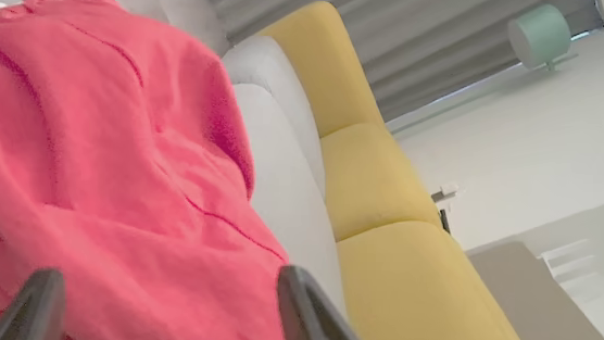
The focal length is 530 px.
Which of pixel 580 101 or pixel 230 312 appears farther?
pixel 580 101

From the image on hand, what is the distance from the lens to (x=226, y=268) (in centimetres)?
14.8

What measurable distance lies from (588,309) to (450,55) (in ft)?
7.063

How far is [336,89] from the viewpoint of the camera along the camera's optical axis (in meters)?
2.889

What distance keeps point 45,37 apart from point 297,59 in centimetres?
280.2

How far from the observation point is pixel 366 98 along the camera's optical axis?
2.959 meters

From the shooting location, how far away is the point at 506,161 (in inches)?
101.83

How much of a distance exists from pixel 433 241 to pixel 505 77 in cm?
236.7

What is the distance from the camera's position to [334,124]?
114.17 inches

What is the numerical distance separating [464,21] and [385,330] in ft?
9.389

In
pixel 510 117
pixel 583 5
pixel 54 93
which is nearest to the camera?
pixel 54 93

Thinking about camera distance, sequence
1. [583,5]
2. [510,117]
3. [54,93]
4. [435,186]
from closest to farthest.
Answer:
[54,93] < [435,186] < [510,117] < [583,5]

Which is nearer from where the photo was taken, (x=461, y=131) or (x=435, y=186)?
(x=435, y=186)

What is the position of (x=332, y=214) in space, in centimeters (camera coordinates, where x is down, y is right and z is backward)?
(15.7, 10.2, -191.7)

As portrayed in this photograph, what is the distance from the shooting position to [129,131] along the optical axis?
14.3 centimetres

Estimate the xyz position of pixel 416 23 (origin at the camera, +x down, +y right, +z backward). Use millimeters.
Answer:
(-894, 676, -3691)

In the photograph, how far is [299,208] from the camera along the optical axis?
1134mm

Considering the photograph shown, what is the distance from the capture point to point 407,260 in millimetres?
1525

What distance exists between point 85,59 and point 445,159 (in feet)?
9.291

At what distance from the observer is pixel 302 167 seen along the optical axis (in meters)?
1.413

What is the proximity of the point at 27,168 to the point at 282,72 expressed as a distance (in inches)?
86.15

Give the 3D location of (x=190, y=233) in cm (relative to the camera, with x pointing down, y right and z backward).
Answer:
(1.8, -3.2, -15.1)
